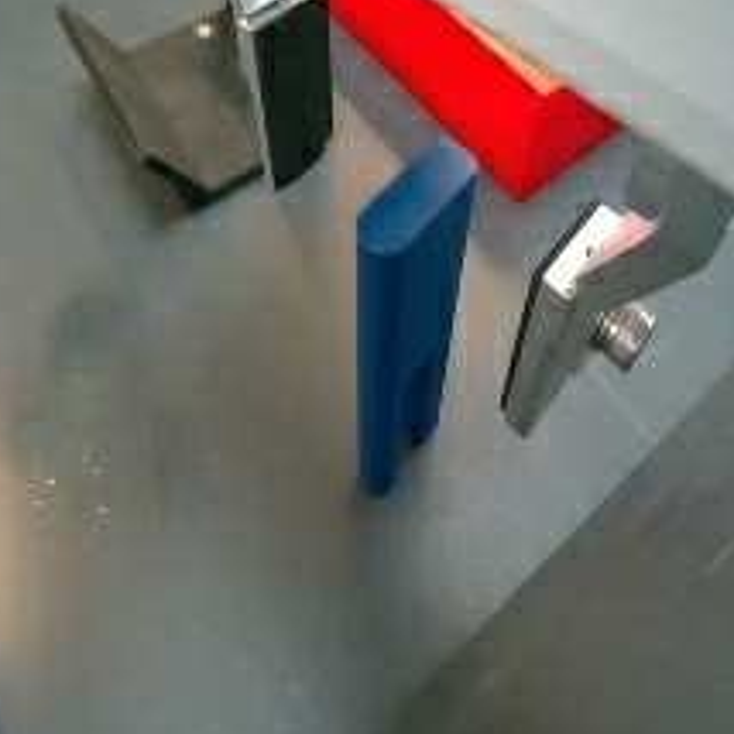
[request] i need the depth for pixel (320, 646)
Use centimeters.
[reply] ~18.6 cm
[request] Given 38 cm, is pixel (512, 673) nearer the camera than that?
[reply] Yes
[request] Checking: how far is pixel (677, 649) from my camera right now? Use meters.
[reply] ~0.137 m
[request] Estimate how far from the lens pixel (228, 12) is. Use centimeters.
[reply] ~35.2 cm
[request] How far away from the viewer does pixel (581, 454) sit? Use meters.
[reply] ~0.220 m
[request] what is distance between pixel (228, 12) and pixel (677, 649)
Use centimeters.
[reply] ~36.0 cm
